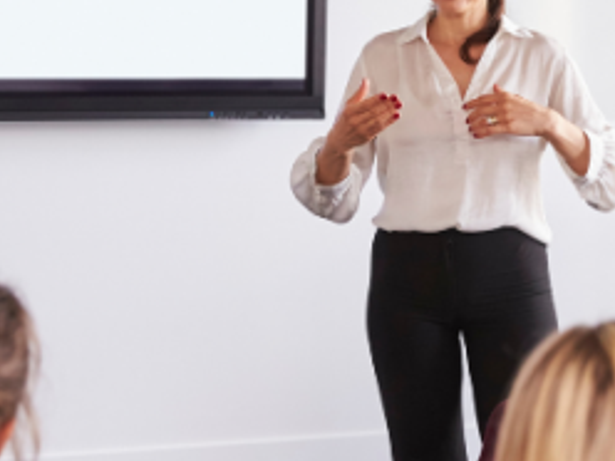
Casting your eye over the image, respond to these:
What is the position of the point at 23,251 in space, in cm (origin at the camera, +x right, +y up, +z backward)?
(-76, -5, -456)

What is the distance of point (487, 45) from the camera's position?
10.7ft

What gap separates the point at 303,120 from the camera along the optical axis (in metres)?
4.61

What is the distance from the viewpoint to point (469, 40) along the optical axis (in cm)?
326

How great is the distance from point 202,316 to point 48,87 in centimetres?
77

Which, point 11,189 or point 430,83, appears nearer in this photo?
point 430,83

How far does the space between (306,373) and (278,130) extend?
72 cm

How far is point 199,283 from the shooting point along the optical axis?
467 centimetres

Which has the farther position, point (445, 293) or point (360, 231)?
point (360, 231)

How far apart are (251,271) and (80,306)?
476 mm

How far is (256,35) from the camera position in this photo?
4528 millimetres

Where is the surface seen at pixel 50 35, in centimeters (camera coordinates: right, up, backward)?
(-67, 52, -444)

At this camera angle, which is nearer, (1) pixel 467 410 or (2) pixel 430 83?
(2) pixel 430 83

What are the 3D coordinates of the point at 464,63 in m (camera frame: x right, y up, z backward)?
(0.32, 0.34, -3.27)

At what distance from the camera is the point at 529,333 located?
10.3 ft

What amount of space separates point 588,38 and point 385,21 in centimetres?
63

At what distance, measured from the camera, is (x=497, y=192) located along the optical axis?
10.4 ft

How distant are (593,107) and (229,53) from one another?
57.2 inches

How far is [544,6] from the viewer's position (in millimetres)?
4709

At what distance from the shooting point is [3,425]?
148 centimetres

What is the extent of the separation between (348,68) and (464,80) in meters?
1.42
